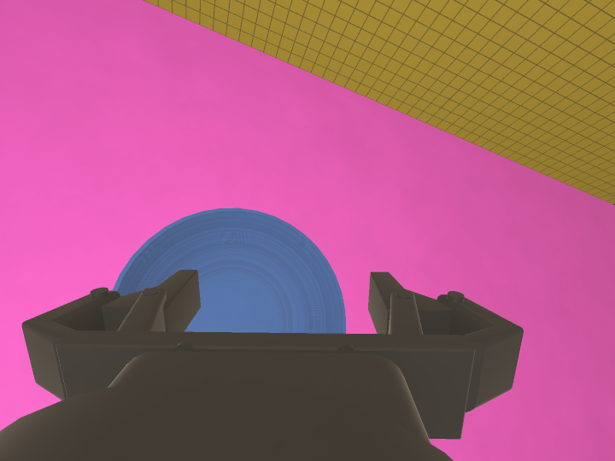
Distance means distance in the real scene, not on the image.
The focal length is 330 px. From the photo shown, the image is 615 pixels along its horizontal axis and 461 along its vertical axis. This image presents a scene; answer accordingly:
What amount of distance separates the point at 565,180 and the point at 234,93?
0.81 meters

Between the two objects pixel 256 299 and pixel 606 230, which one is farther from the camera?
pixel 606 230

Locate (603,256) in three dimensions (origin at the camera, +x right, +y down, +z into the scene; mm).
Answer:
(446, 39, 490)

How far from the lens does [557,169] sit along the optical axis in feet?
2.46

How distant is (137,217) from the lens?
11.52 inches

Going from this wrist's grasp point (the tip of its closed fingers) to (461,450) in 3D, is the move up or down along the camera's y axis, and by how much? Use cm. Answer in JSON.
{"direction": "down", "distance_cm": 18.9}

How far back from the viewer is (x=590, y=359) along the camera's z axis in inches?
16.07

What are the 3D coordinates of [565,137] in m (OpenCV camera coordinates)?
(0.528, -0.191, 0.665)

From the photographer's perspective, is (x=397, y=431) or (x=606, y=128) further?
(x=606, y=128)

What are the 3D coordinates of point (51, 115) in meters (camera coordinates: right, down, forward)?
(-0.236, -0.106, 0.300)

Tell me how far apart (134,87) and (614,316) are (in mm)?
671

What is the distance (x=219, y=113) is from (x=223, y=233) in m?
0.15

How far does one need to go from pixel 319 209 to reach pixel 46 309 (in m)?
0.25

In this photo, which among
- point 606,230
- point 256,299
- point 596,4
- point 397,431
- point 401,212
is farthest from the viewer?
point 606,230

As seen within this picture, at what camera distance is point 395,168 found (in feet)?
1.36

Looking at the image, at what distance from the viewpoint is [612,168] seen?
718 millimetres

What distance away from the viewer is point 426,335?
7.3 centimetres

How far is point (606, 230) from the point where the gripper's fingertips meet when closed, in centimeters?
62.4

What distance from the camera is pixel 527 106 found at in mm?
618

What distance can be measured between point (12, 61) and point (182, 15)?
362 mm

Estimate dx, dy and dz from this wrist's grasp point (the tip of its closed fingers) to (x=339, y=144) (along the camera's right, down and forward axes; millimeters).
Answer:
(48, -128, 278)

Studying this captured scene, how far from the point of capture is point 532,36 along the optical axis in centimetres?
50.7

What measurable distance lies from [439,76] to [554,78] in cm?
18.8

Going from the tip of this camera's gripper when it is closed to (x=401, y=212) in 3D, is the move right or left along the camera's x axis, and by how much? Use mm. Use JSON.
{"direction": "right", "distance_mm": 123}

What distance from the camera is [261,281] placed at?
303mm

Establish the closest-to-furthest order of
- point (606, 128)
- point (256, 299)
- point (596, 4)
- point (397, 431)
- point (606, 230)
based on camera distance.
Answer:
point (397, 431) < point (256, 299) < point (596, 4) < point (606, 230) < point (606, 128)
